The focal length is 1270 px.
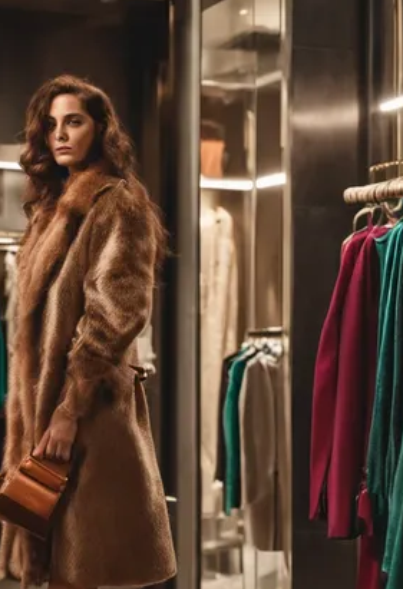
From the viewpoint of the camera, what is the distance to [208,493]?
332 centimetres

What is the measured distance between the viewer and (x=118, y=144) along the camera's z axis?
2.64m

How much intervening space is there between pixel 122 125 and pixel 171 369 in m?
0.52

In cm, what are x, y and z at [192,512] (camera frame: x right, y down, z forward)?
(-2, 46, 268)

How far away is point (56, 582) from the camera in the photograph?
102 inches

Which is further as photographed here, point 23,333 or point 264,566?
point 264,566

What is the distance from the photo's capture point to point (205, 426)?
3323 millimetres

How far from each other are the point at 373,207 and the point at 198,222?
73 centimetres

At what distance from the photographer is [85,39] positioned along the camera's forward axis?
8.69ft

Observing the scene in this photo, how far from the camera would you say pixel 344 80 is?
11.7ft

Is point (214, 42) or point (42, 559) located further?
point (214, 42)

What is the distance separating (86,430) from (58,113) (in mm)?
654

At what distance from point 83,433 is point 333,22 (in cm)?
158

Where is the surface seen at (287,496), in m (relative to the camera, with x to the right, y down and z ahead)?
(0.25, 0.58, 3.61)

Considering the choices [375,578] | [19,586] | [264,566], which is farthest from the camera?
[264,566]

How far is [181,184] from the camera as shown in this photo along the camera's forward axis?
2.71 metres

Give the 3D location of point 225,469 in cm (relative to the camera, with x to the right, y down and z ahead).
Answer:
(7, 47, 337)

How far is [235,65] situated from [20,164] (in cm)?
103

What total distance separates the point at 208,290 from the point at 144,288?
72cm

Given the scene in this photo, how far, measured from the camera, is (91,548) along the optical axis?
2.59 metres

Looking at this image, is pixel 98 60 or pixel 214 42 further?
pixel 214 42

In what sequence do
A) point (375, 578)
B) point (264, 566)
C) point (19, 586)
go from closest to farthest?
point (19, 586), point (375, 578), point (264, 566)

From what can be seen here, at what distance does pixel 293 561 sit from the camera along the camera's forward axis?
12.0 ft
